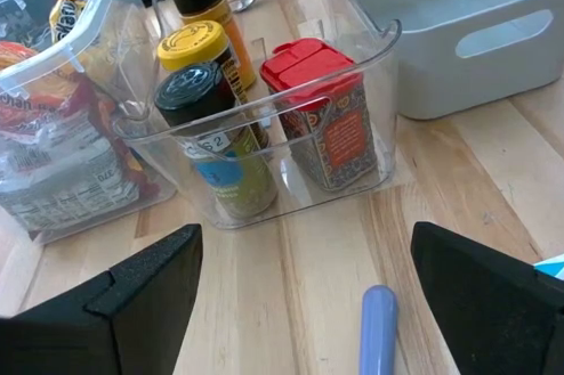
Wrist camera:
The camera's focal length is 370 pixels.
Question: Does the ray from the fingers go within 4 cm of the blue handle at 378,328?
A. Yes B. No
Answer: B

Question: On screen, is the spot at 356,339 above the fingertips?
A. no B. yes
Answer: A

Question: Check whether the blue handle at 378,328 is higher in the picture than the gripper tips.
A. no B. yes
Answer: A

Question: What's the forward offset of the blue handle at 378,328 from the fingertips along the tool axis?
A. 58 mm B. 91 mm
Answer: A

